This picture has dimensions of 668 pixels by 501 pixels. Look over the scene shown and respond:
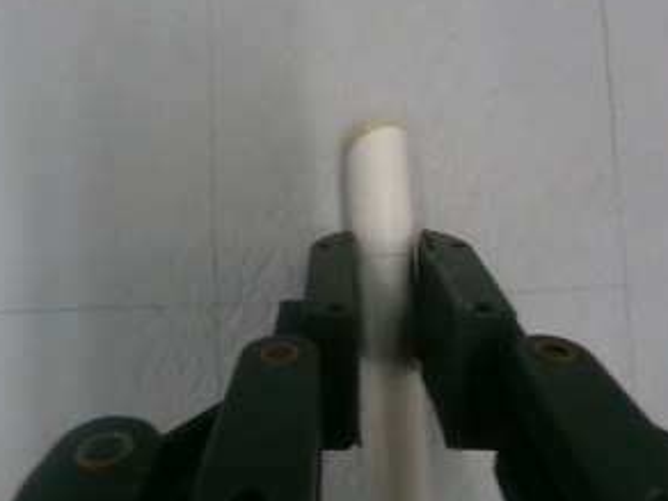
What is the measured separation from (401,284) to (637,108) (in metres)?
0.07

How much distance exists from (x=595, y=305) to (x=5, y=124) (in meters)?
0.14

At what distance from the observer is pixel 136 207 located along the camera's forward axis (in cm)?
11.3

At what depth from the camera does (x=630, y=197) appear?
4.43 inches

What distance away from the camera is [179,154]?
0.373ft

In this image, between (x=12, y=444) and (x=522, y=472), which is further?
(x=12, y=444)

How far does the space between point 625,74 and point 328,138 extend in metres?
0.07

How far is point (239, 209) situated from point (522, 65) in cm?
7.3

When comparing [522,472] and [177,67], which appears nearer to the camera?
[522,472]

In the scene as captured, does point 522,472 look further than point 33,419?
No

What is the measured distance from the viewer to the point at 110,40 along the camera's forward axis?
115 mm

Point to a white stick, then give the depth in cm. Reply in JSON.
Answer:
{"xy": [380, 188], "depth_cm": 9.3}

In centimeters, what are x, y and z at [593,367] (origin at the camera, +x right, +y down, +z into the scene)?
(3.5, 1.6, 6.5)

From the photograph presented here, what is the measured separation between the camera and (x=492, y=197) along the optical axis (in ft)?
0.37

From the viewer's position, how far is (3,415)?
113 millimetres

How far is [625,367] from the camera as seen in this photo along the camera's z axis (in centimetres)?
11.2

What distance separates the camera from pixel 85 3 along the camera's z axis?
115mm

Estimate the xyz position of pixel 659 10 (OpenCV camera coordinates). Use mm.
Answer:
(77, -57, 114)
